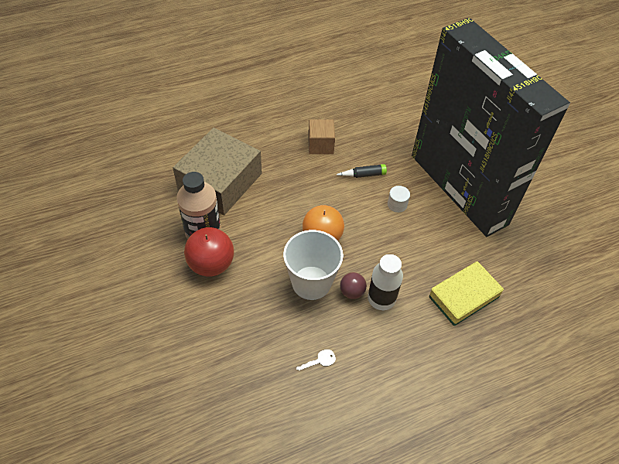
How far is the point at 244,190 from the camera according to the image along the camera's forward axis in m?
1.044

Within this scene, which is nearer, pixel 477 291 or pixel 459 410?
pixel 459 410

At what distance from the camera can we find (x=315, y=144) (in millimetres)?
1081

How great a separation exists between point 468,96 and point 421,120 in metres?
0.140

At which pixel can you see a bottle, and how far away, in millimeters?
(197, 204), 910 millimeters

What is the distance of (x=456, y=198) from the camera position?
103.7cm

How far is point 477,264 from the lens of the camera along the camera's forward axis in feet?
3.111

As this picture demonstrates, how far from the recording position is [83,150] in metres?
1.093

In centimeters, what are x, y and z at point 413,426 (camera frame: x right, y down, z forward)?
(13.9, 25.9, 82.8)

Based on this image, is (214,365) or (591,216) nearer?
(214,365)

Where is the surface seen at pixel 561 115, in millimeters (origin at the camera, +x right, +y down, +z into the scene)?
(332, -153, 818)

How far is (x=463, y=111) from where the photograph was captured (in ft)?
3.034

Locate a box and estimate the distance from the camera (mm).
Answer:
(222,166), 1003 mm

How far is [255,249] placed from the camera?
3.227ft

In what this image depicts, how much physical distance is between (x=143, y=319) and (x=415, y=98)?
2.145ft

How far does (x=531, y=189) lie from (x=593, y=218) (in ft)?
0.356

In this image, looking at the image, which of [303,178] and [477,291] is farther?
[303,178]

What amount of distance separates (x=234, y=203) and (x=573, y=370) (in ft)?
1.889

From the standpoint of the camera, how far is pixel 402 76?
1.230 metres
